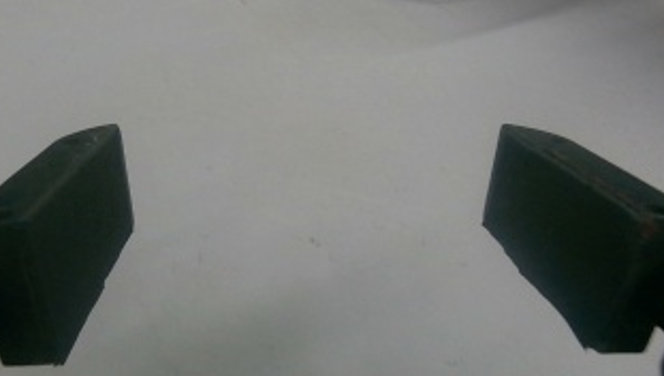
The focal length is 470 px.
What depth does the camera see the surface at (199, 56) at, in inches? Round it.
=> 10 in from the camera.
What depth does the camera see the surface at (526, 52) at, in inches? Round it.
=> 12 in from the camera.
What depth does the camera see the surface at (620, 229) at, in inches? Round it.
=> 3 in from the camera.
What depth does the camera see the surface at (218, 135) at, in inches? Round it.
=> 8 in from the camera.
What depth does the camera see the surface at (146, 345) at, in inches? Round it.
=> 5 in from the camera.
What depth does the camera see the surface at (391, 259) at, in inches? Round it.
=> 7 in from the camera.
